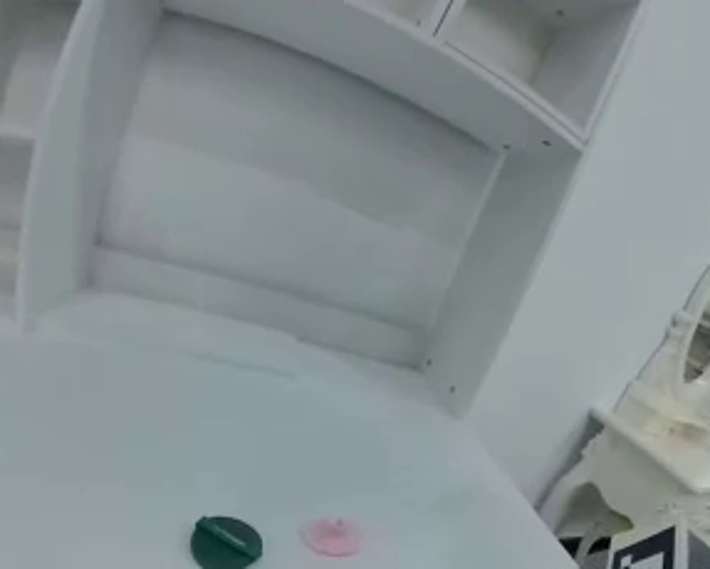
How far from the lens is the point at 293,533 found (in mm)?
279

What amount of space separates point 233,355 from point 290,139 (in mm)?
393

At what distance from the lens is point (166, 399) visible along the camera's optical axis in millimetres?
420

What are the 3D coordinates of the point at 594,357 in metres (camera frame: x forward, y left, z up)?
(0.975, -0.723, -0.192)

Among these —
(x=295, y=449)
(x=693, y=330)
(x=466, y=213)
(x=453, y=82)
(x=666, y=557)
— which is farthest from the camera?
(x=693, y=330)

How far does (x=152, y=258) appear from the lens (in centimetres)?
70.0

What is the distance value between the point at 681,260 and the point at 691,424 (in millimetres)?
688

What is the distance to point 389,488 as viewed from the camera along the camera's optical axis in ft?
1.242

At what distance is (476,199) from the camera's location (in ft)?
2.575

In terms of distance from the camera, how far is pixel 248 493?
0.313m

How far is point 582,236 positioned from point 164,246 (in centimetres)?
92.8

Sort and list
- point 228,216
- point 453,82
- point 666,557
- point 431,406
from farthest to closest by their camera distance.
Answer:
point 228,216 → point 431,406 → point 453,82 → point 666,557

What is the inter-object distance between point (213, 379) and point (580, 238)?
871 mm

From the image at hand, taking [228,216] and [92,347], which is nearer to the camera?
[92,347]

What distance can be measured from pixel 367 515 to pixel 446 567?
0.095 m

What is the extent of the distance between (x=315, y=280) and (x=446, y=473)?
0.458 meters

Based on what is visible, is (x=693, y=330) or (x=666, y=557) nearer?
(x=666, y=557)

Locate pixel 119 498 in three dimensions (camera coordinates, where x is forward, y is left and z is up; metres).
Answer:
(0.261, 0.203, -0.160)

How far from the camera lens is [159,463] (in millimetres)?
315

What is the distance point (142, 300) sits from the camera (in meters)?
0.678

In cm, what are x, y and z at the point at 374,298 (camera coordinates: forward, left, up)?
(79.5, -4.0, -2.8)

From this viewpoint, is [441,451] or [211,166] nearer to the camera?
[441,451]

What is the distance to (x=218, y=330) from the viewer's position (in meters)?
0.655
